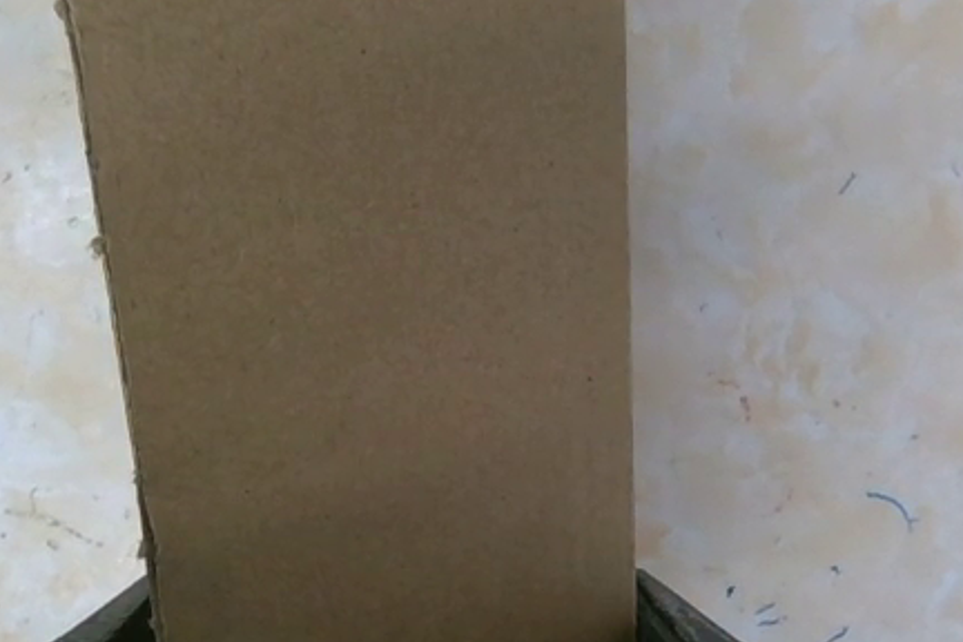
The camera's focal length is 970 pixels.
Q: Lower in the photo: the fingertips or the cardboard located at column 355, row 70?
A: the fingertips
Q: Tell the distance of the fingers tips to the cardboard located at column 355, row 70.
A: 8 centimeters
